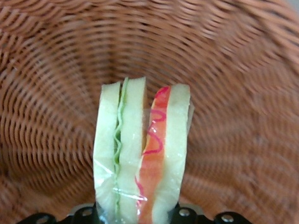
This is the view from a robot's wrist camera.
Which is nearer to us in this shot, the sandwich at column 141, row 168 or the basket at column 29, row 84? the sandwich
What's the range from the camera to point column 293, row 190? A rough figure will do. 0.17 metres
I'd like the distance from the camera to point column 41, row 40. A rough figure will do. 0.18 metres
Guess how far point column 59, row 161 is from the lens. A rough figure will do. 0.21 metres
Need depth of point column 245, row 102 from the camera. A rough figure will do. 0.19 metres
